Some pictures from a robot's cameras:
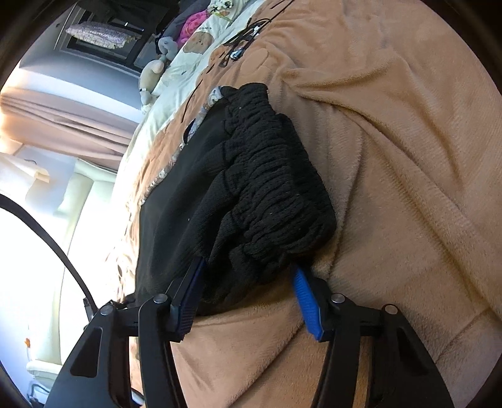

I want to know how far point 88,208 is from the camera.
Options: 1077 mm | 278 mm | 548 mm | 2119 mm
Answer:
1077 mm
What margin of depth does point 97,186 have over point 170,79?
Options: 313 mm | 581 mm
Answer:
313 mm
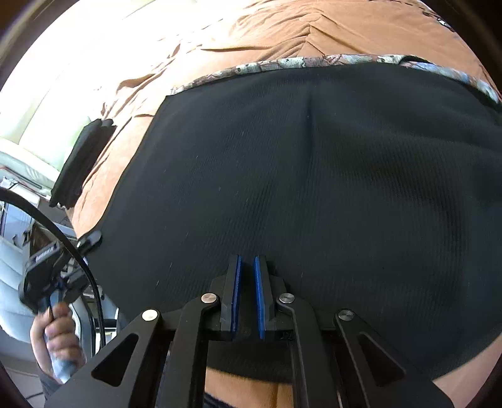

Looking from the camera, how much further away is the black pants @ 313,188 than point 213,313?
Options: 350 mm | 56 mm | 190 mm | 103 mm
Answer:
56 mm
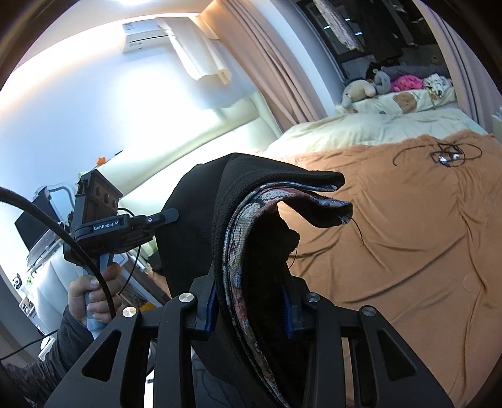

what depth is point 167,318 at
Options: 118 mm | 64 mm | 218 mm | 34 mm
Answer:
64 mm
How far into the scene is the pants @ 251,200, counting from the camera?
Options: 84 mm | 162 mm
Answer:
84 mm
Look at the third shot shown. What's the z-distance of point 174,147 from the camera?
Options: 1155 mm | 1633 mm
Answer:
1155 mm
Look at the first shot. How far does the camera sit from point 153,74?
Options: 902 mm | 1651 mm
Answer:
902 mm
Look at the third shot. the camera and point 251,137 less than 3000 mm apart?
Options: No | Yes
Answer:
Yes
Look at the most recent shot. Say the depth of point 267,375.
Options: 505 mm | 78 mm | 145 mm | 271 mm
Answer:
78 mm
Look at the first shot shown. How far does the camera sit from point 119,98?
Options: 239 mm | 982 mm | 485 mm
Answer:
982 mm
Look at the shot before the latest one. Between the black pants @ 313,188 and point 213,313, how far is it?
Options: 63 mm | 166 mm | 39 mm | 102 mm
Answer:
102 mm
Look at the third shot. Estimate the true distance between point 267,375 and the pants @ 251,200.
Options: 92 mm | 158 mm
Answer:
92 mm
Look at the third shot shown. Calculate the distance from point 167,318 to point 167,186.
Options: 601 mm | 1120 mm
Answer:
1120 mm
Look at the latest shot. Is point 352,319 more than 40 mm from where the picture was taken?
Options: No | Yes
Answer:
Yes
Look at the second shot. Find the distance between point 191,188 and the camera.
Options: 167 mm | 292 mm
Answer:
167 mm
